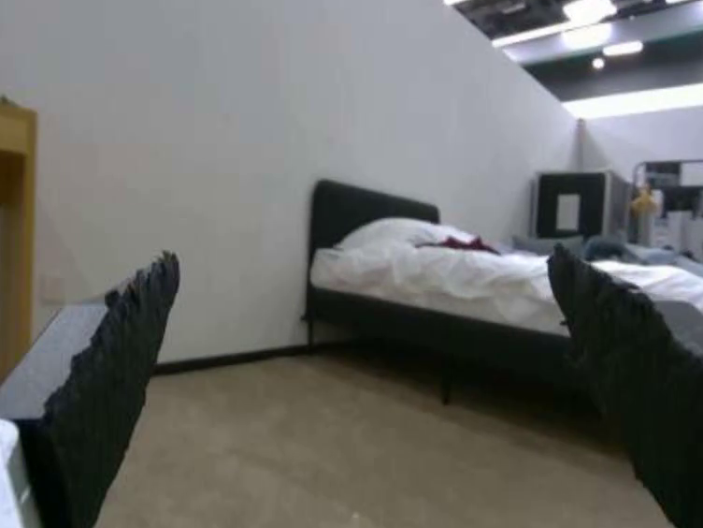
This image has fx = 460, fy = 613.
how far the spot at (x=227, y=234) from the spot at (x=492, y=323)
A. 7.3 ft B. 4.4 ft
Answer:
B
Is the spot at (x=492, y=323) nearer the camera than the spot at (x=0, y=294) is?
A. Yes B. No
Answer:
B
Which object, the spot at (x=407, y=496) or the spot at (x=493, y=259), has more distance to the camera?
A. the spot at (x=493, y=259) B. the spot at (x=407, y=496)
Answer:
A
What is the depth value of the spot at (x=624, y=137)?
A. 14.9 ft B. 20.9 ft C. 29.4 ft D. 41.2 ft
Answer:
B
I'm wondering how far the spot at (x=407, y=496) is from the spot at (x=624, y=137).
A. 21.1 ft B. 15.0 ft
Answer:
A
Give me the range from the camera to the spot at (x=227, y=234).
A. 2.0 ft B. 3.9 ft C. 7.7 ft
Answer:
C
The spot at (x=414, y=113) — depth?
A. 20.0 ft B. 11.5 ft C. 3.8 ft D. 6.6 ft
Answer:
B
